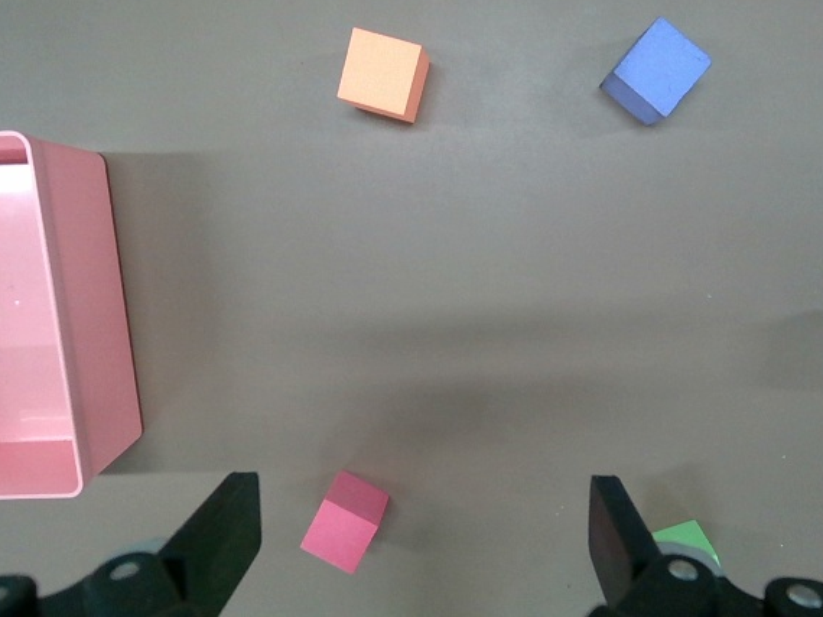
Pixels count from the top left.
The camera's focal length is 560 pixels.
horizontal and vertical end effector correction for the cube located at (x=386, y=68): Left: 2.1 inches / up: 8.2 inches
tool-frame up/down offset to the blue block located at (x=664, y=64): Up: 8.3 inches
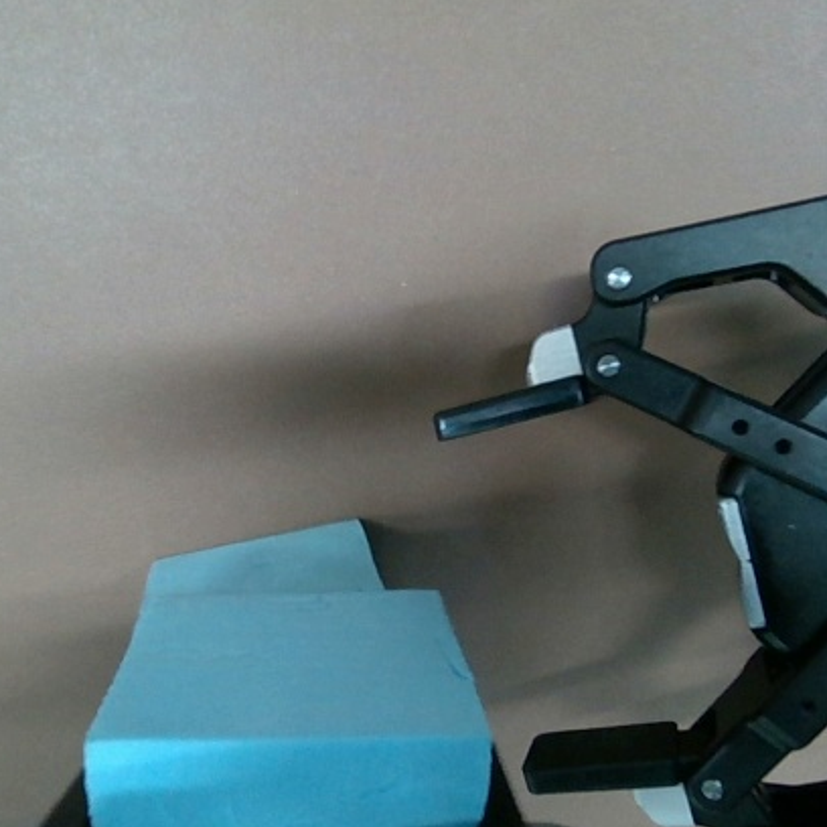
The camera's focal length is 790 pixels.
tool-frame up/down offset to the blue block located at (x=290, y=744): Up: 1.1 inches
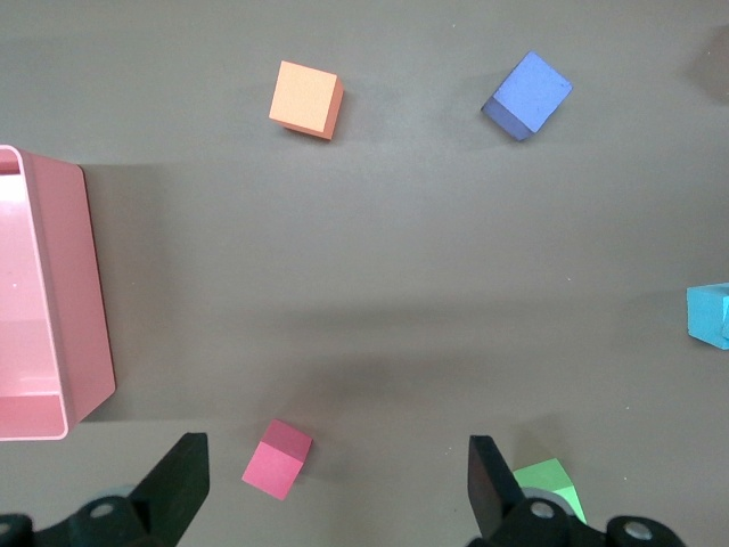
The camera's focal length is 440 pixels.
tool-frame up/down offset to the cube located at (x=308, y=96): Up: 8.9 inches
